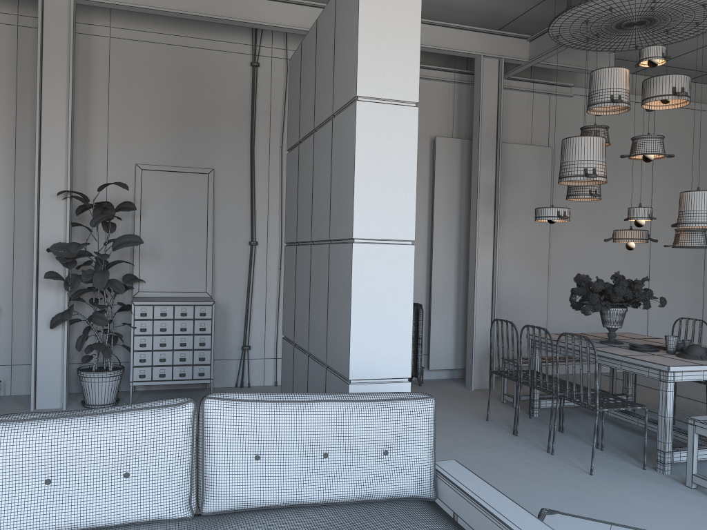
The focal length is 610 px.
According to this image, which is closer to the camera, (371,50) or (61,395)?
(371,50)

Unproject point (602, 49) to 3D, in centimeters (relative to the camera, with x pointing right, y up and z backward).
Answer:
(251, 217, -616)

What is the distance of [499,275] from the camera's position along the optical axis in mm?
7739

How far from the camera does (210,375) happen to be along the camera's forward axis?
6.20m

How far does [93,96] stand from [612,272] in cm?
689

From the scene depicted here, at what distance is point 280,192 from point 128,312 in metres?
2.12

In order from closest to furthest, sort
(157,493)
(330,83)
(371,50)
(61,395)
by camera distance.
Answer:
(157,493) → (371,50) → (330,83) → (61,395)

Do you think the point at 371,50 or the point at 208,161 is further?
the point at 208,161

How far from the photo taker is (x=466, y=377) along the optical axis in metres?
7.20

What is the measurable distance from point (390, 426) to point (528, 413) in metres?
3.93

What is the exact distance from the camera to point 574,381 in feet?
15.1

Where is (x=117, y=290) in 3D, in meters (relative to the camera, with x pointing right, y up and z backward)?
(-2.24, -0.25, -5.80)

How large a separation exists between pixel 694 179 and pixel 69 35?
828 cm

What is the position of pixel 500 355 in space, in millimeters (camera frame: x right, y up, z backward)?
(1870, -1143, -7767)

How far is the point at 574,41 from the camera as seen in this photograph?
19.6 ft

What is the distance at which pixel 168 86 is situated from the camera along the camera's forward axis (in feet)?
21.8

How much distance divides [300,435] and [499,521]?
0.82 meters

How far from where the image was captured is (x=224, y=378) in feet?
22.7

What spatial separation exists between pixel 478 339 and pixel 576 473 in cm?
284

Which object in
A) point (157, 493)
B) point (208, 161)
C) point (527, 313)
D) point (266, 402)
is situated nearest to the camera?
point (157, 493)

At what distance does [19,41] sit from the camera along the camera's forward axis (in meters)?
6.21

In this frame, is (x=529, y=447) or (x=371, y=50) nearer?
(x=371, y=50)

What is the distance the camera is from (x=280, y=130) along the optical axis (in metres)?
7.03
